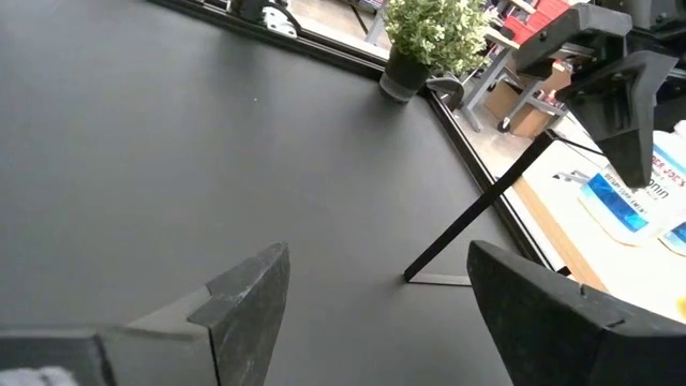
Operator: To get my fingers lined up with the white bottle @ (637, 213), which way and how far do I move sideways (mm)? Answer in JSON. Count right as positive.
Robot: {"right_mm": 174}
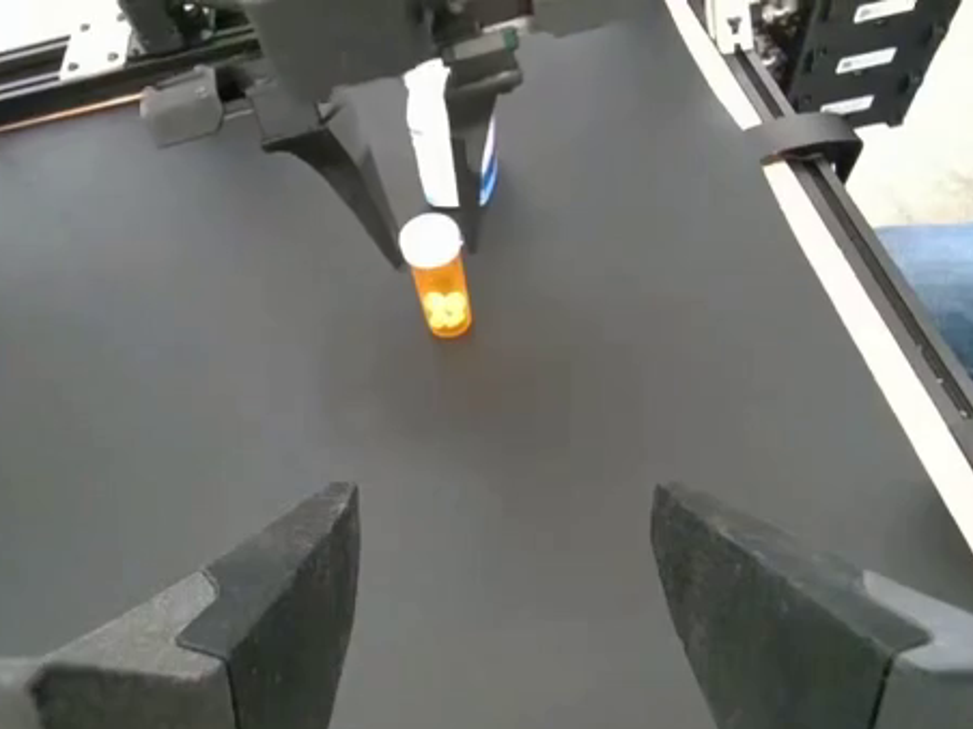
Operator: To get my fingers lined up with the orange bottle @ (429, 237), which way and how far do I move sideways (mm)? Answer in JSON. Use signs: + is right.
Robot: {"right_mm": -15}
